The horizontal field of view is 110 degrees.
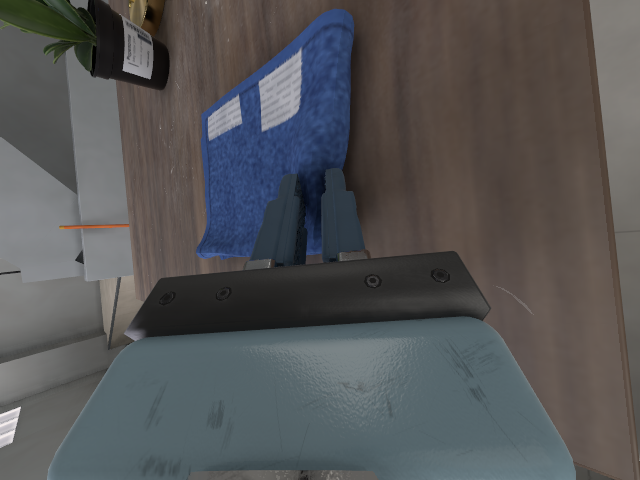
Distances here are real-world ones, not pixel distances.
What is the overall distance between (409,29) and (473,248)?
0.124m

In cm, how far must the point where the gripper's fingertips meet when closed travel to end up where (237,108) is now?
11.9

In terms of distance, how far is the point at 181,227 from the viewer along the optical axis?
1.180ft

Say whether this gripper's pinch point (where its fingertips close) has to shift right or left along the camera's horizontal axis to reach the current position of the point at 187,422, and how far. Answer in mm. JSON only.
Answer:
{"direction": "left", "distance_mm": 22}

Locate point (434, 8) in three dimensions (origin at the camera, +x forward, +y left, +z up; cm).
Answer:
(11.6, -5.9, 11.9)

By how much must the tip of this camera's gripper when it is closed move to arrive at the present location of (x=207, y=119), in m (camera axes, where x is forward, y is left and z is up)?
(0.086, 0.114, 0.093)

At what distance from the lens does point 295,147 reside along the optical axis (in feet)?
0.485

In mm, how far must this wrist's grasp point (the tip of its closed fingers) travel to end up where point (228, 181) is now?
113

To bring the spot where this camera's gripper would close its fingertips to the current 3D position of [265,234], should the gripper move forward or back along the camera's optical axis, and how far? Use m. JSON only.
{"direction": "back", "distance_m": 0.051}

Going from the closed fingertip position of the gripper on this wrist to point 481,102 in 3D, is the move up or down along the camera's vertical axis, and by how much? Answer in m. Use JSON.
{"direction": "up", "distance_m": 0.032}

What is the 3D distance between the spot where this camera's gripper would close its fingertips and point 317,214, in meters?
0.022

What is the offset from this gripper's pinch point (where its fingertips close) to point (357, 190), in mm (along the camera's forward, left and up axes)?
(2, -28, 0)

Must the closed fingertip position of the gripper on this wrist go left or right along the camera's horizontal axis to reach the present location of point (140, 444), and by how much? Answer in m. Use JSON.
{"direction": "left", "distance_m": 0.030}

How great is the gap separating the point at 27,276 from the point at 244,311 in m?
2.119

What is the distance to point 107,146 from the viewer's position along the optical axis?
153.8 centimetres

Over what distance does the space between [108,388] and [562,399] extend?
0.159 m

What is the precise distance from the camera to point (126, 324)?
209.0cm

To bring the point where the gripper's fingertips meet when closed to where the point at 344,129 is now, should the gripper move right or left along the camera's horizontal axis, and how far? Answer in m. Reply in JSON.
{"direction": "right", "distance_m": 0.019}

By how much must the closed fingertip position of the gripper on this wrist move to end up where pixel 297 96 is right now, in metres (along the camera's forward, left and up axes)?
(0.003, 0.012, 0.064)

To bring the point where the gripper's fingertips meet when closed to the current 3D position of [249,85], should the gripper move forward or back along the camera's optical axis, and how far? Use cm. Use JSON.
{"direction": "forward", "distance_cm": 3.5}
